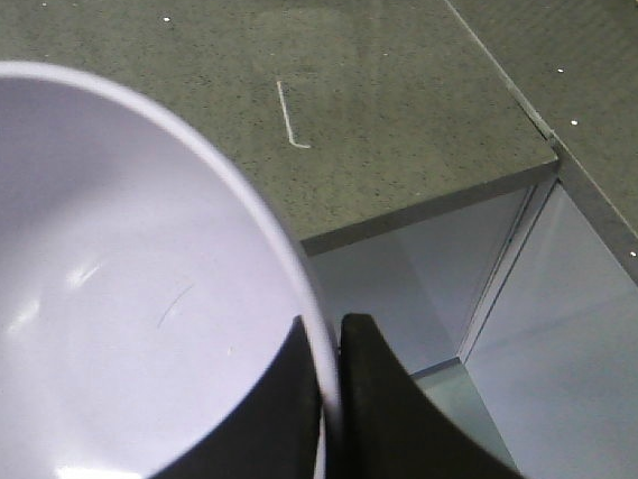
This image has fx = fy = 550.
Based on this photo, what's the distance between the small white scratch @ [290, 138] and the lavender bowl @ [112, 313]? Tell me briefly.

Somewhere around 45.0 cm.

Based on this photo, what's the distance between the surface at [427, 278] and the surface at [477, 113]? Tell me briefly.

Somewhere around 26.1 cm.

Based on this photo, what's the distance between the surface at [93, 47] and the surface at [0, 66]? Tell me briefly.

Somewhere around 64.2 cm.

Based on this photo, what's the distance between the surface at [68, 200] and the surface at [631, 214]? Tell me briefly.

Somewhere around 51.0 cm.

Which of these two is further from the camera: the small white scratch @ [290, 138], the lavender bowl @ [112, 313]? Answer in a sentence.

The small white scratch, it's more distant.

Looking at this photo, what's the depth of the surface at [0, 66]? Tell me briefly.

Around 11.7 cm.

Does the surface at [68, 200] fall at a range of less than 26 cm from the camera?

Yes.

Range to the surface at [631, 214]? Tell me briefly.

Close to 51.3 cm.

